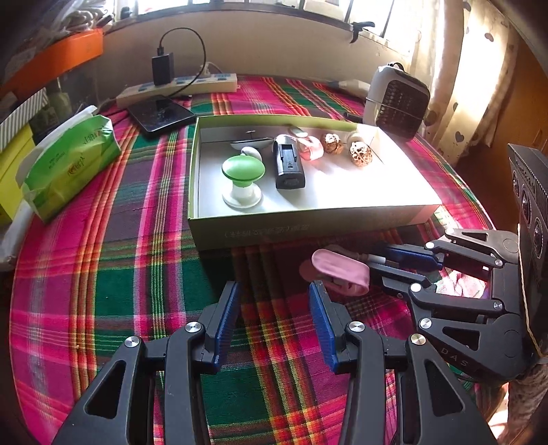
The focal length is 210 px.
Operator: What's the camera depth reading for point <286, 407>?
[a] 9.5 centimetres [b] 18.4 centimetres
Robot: [a]
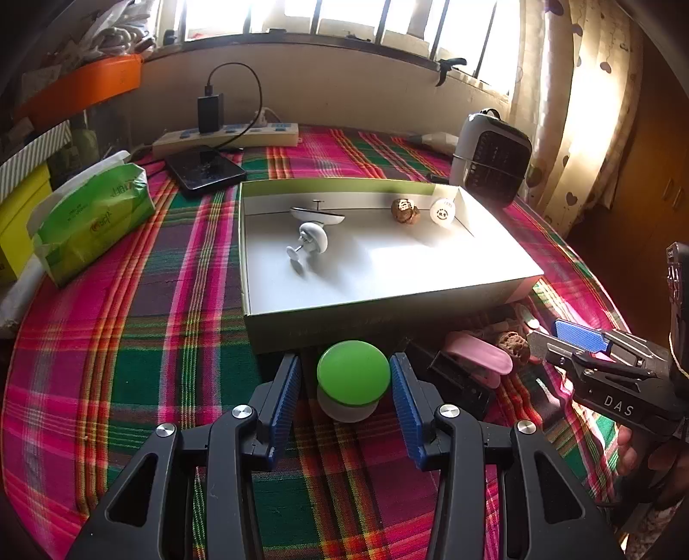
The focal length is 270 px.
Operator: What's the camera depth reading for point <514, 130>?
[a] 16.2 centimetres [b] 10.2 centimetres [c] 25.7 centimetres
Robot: [c]
